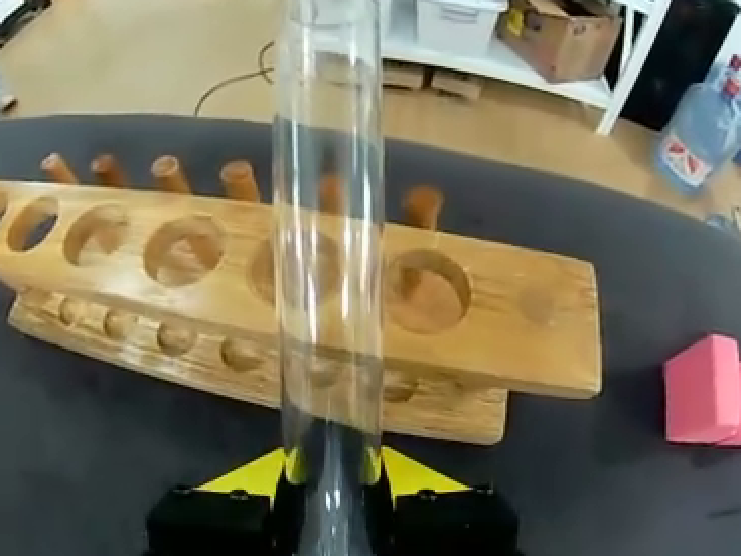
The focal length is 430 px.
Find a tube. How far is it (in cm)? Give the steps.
Pixel: (329, 190)
Edge pixels: (280, 346), (381, 346)
Span in pixels = 381 − 280 = 101 px
Physical span ≈ 2.0 cm
Depth = focal length × physical span ÷ span in pixels = 430 × 2.0 ÷ 101 = 8.5 cm
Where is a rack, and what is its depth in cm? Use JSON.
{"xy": [647, 11], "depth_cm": 80.9}
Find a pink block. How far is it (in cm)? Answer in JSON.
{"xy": [701, 377], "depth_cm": 13.7}
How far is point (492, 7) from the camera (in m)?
1.021
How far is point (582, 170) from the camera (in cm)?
122.3
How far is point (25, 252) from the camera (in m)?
0.103
